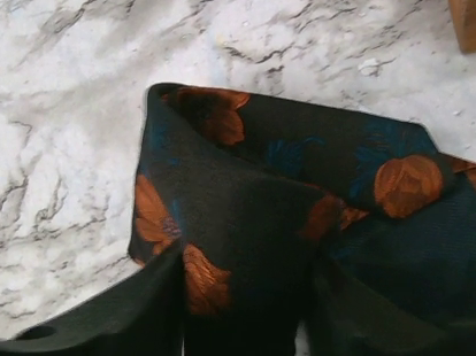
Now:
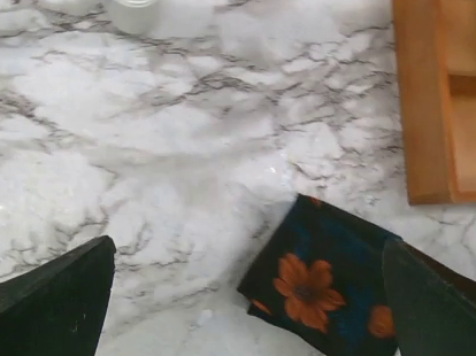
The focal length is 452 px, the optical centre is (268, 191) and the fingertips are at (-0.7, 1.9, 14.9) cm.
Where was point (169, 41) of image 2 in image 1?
out of view
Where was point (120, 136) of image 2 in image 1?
[29, 81]
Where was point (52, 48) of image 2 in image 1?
out of view
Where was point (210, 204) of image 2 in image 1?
[124, 139]
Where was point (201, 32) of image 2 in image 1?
out of view
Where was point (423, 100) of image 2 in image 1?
out of view
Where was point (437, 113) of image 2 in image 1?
out of view
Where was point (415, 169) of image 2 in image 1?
out of view
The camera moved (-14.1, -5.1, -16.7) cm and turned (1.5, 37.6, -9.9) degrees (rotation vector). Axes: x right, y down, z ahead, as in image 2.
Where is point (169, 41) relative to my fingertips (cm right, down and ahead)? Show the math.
Same point in image 1: out of view, so can't triangulate
Depth ≈ 29.7 cm
Right of the camera = (x − centre x) × depth ÷ focal length = (169 − 268) × 29.7 ÷ 452 = -6.5 cm
Down from the camera = (y − centre y) × depth ÷ focal length = (41 − 191) × 29.7 ÷ 452 = -9.9 cm
From the fingertips = (right, down, depth) − fingertips = (-6.5, -9.9, 29.7) − (-0.7, 1.9, 14.9) = (-5.8, -11.8, 14.8) cm
Is that point where the fingertips would close? no
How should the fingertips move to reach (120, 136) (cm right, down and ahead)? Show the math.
Same point in image 1: (29, 81)
Lens distortion: small
Without the rotation = (29, 81) rotated by (-1.5, -37.6, 9.9) degrees = (-636, -139)
Shift in x = -636 − 120 = -756 px
Pixels from centre = -636 − 268 = -904 px
Depth = (focal length × move right − pixels from centre × move ahead) ÷ shift = (452 × (-14.1) − (-904) × (-16.7)) ÷ (-756) = (-6373.2 − 15096.8) ÷ (-756) = -21470 ÷ (-756) = 28.4 cm
Right of the camera = (x − centre x) × depth ÷ focal length = (120 − 268) × 28.4 ÷ 452 = -9.3 cm
Down from the camera = (y − centre y) × depth ÷ focal length = (136 − 191) × 28.4 ÷ 452 = -3.5 cm
From the fingertips = (right, down, depth) − fingertips = (-9.3, -3.5, 28.4) − (-0.7, 1.9, 14.9) = (-8.6, -5.4, 13.5) cm
Is that point where the fingertips would close? no
